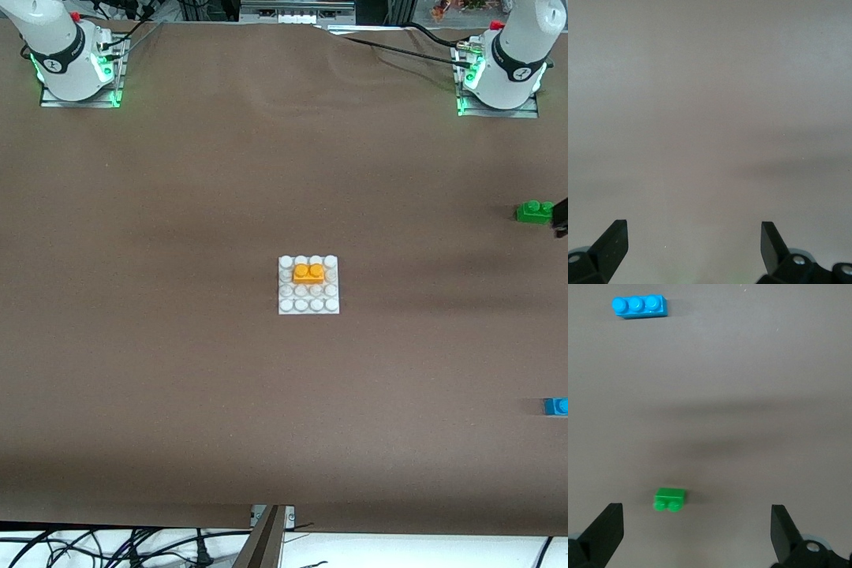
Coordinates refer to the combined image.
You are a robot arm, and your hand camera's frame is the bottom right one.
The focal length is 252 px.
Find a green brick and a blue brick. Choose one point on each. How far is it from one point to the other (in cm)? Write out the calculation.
Green brick: at (671, 499), depth ≈ 56.7 cm
Blue brick: at (639, 306), depth ≈ 46.1 cm
Offset in the image plane ≈ 39.4 cm
Depth offset = 56.7 - 46.1 = 10.6 cm
Total distance = √(offset in the image plane² + depth offset²) = √(39.4² + 10.6²) = 40.8 cm
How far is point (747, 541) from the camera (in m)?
0.627
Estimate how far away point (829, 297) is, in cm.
48.9
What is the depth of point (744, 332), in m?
0.510
